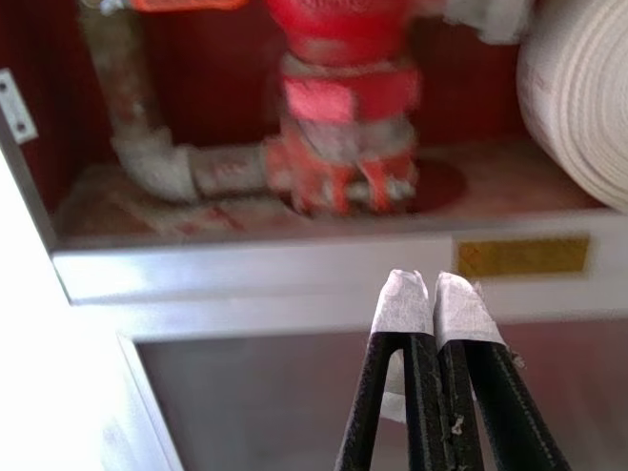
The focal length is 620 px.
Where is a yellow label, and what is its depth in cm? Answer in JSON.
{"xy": [521, 255], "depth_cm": 41.5}
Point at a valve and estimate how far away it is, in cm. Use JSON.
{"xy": [346, 10], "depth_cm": 35.4}
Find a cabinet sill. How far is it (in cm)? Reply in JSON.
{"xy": [241, 268], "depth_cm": 41.7}
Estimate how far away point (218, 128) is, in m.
0.54
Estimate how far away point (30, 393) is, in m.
0.80
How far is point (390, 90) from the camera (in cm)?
39.9
